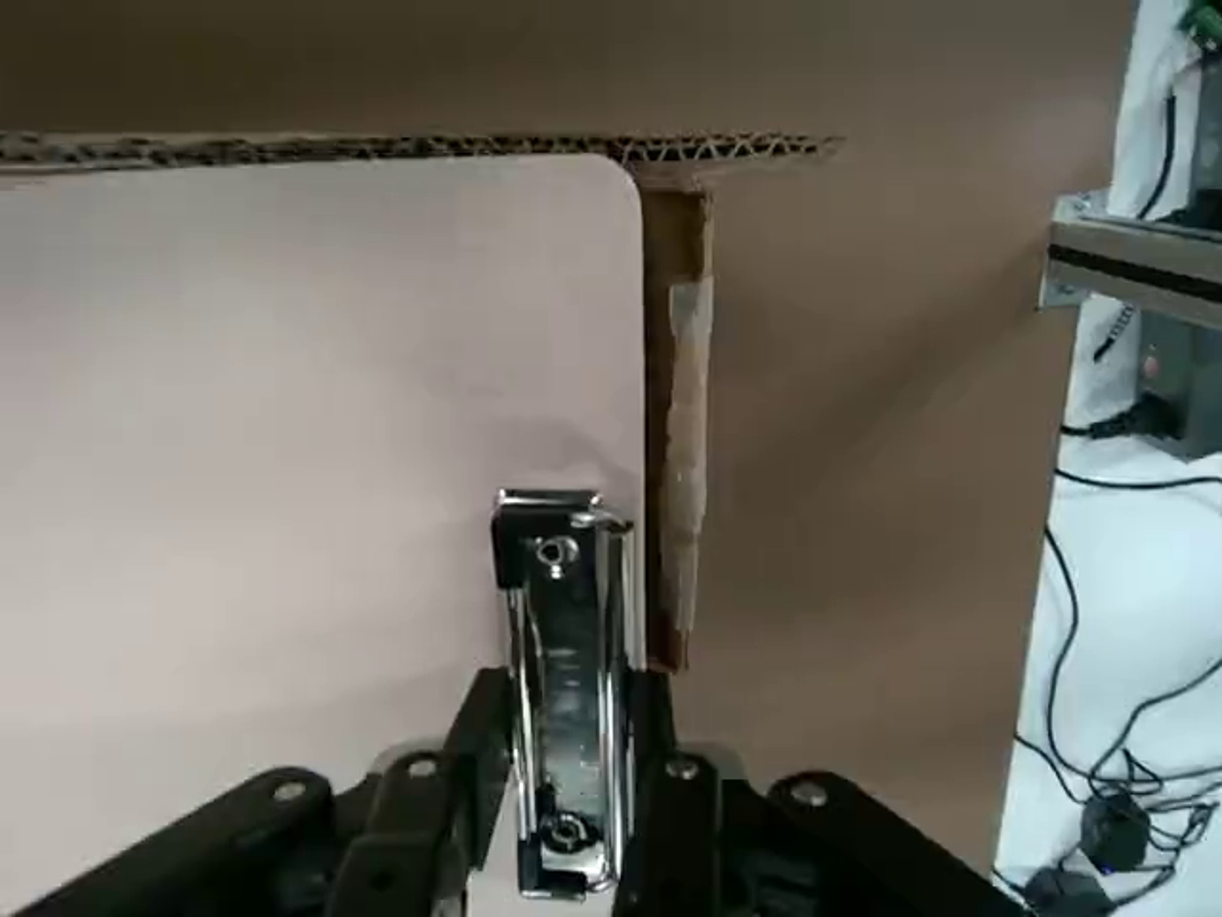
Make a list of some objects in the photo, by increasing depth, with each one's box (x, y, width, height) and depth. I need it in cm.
white board: [0, 157, 643, 754]; 18.8 cm
brown cardboard box: [0, 0, 1134, 867]; 52.8 cm
black power adapter: [1081, 789, 70, 86]; 77.5 cm

